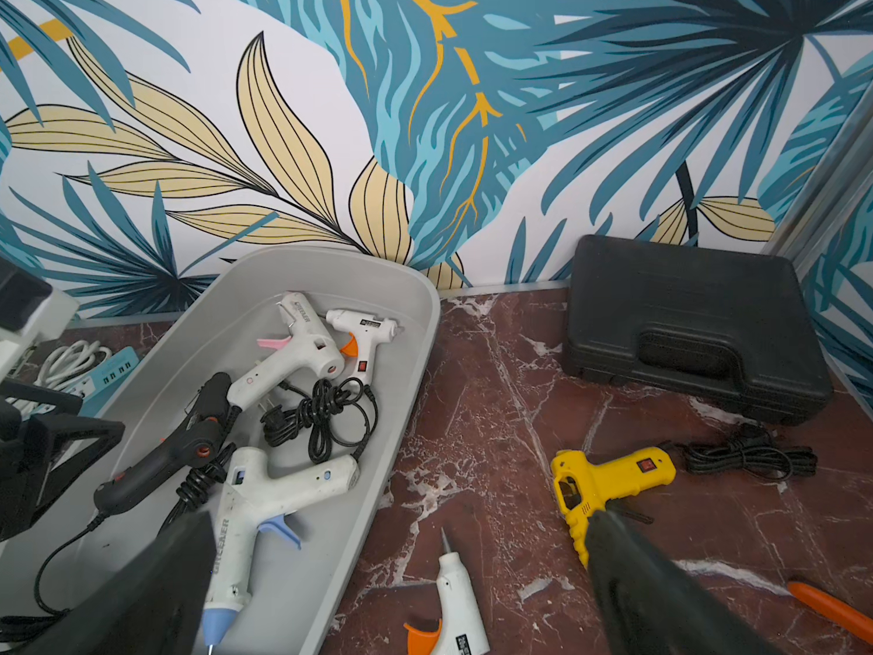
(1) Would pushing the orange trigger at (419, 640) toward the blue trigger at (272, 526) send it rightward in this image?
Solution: No
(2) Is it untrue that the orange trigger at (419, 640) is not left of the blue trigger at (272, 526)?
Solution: No
